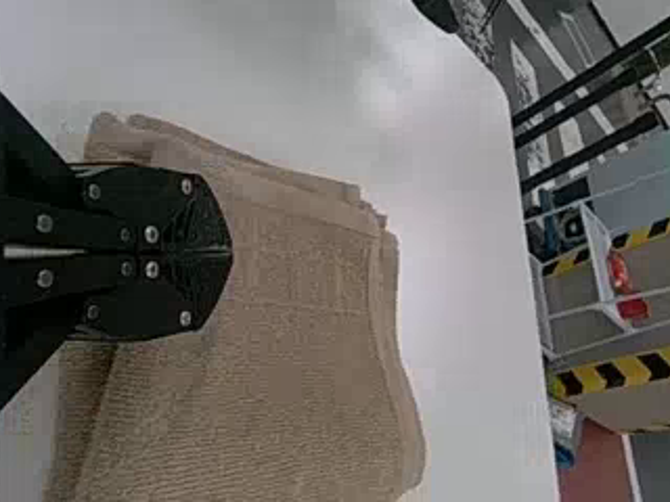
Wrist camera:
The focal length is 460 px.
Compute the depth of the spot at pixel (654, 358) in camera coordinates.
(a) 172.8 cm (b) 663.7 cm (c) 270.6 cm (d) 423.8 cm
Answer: (a) 172.8 cm
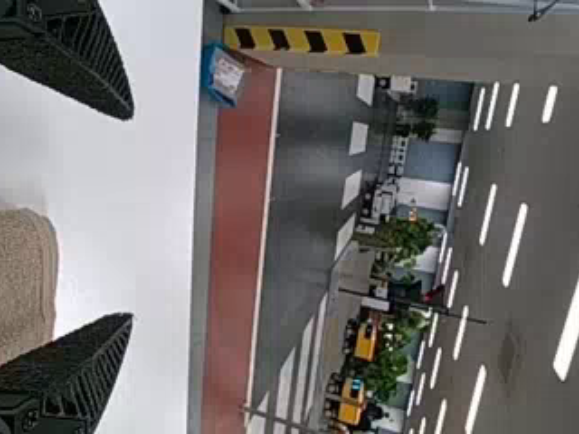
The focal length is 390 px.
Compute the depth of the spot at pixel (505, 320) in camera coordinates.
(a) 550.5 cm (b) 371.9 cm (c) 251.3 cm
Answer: (a) 550.5 cm
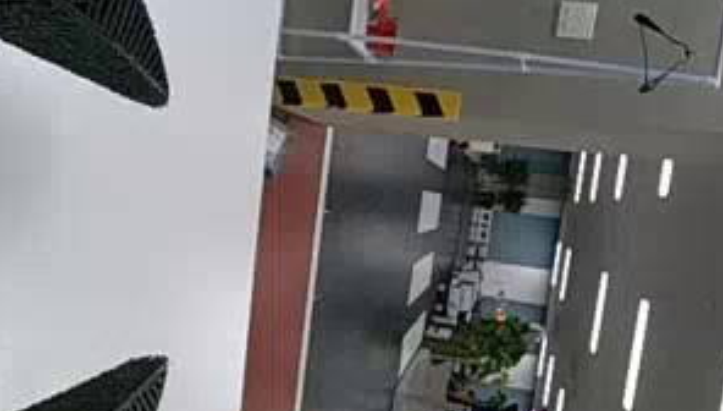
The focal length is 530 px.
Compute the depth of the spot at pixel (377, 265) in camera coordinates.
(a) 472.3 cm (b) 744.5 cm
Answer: (a) 472.3 cm
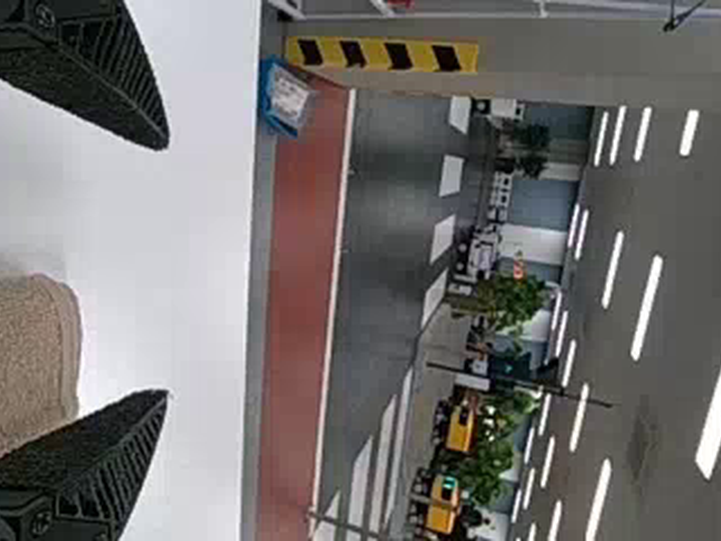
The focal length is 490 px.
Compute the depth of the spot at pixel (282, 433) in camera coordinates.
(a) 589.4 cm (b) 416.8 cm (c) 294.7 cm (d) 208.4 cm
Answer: (c) 294.7 cm
